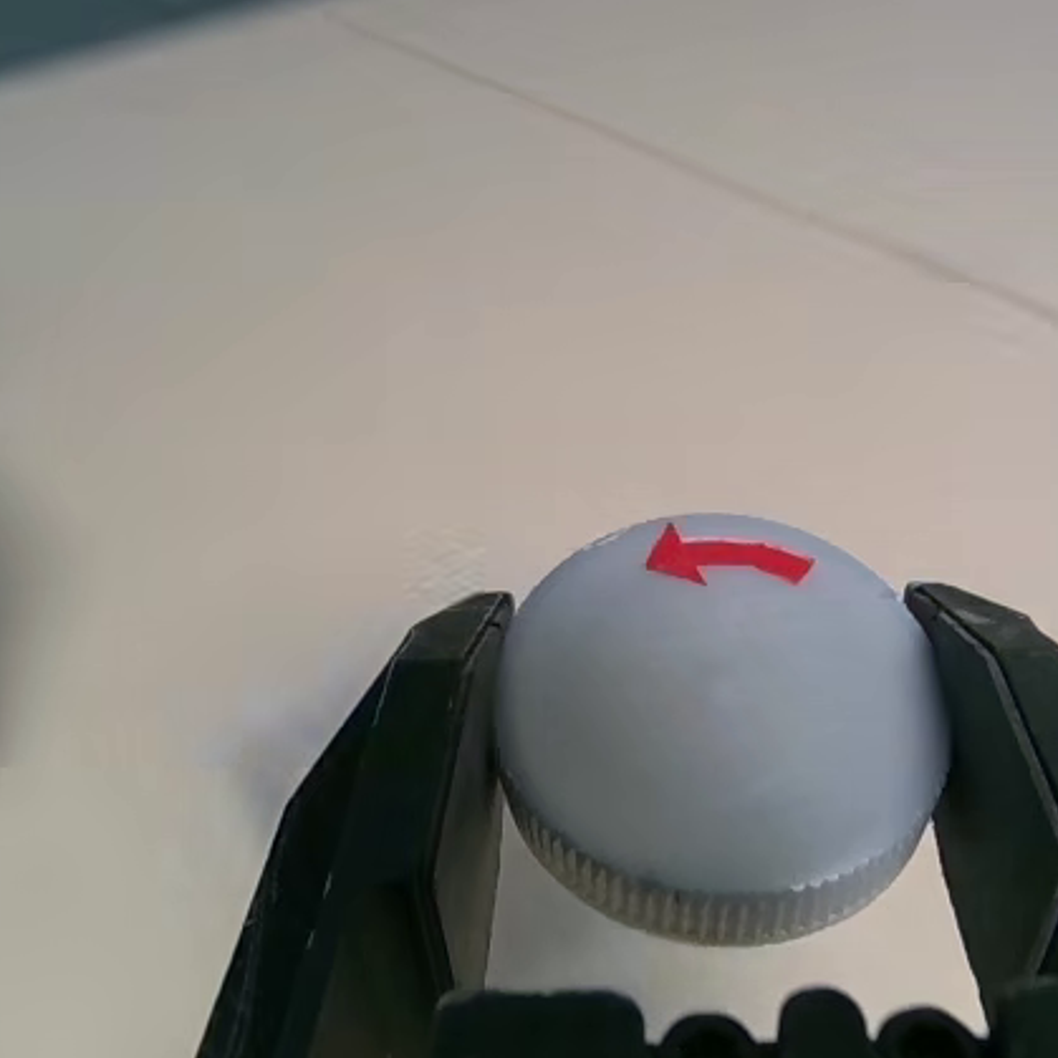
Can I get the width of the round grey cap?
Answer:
~5.0 cm
